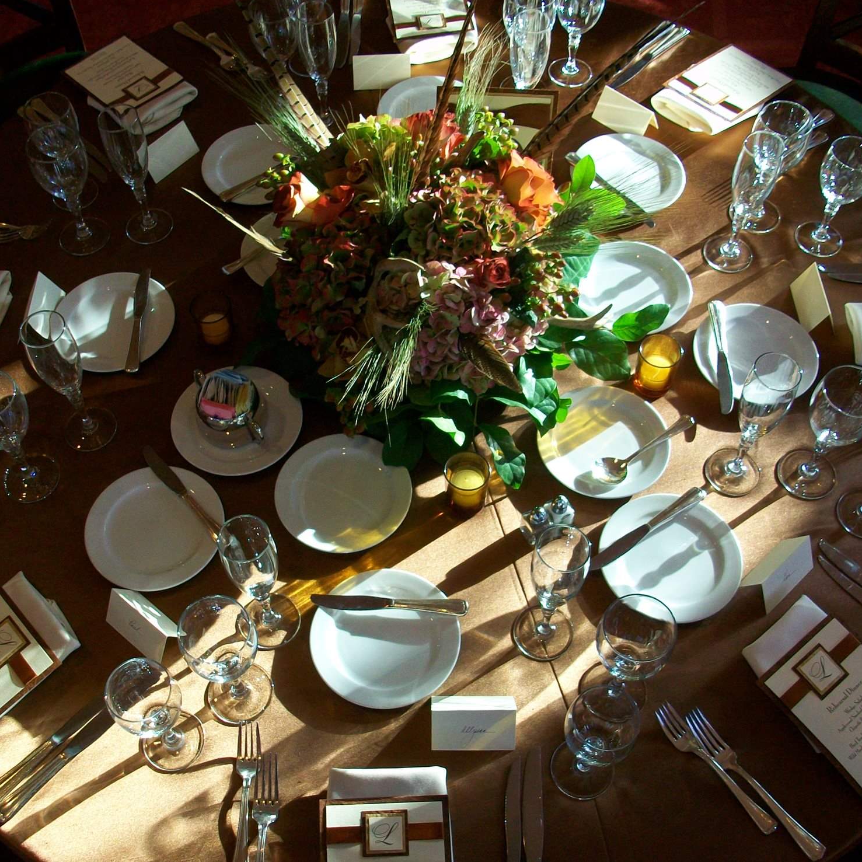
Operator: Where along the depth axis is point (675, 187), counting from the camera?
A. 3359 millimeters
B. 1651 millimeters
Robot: B
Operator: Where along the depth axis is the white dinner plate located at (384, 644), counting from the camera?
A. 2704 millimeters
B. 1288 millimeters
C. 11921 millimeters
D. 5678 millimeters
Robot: B
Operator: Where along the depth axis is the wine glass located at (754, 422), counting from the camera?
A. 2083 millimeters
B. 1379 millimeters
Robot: B
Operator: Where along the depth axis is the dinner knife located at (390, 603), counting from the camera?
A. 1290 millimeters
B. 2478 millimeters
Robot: A
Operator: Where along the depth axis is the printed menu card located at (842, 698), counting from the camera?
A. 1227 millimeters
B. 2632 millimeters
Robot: A
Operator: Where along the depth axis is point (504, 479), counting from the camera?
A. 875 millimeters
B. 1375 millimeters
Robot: B
